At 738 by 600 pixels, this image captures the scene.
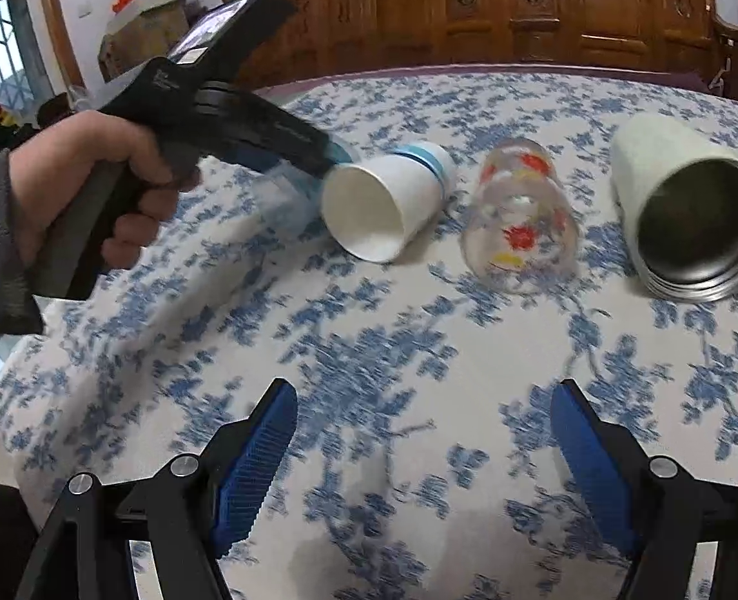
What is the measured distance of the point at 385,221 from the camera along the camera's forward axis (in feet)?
0.823

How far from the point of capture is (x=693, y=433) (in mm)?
127

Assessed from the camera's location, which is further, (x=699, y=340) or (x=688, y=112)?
(x=688, y=112)

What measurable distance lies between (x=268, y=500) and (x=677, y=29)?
139.3 centimetres

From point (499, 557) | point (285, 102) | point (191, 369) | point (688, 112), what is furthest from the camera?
point (285, 102)

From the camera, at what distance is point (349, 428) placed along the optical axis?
0.609 ft

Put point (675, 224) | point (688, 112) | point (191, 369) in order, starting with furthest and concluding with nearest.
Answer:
point (688, 112) → point (191, 369) → point (675, 224)

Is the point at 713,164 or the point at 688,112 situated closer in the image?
the point at 713,164

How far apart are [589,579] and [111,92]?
0.305 meters

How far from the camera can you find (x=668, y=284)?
17.7 centimetres

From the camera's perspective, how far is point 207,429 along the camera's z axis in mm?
204

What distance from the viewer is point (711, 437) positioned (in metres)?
0.122

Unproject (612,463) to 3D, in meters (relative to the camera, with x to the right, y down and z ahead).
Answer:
(0.047, 0.034, 0.063)

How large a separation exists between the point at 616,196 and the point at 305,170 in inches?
9.39

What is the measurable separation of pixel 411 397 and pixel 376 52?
1442 mm

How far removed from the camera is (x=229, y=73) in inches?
7.33

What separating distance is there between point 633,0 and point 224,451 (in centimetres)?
137.6

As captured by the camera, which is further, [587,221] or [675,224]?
[587,221]

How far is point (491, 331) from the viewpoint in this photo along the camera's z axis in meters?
0.204

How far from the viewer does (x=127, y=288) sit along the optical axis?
1.134ft

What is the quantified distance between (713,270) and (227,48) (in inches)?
12.19

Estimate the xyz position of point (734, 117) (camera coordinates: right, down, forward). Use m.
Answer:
(0.495, -0.252, 0.325)

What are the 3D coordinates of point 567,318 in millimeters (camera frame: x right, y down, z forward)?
(107, 11, 196)
